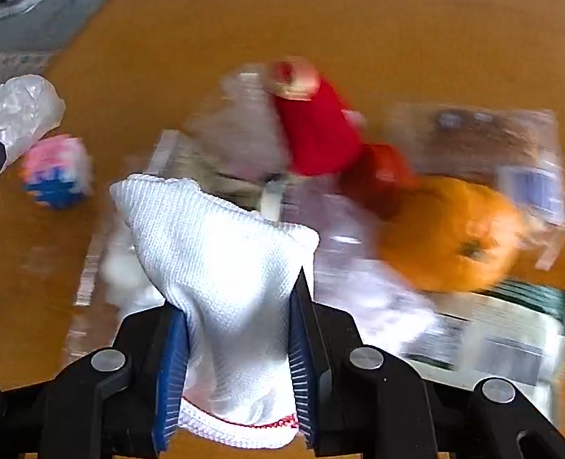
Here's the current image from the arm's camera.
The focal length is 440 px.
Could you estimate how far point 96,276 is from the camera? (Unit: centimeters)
27.5 centimetres
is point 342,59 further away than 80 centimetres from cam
no
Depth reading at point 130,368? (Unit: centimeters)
7.7 centimetres
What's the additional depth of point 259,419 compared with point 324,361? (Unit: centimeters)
3.0 centimetres
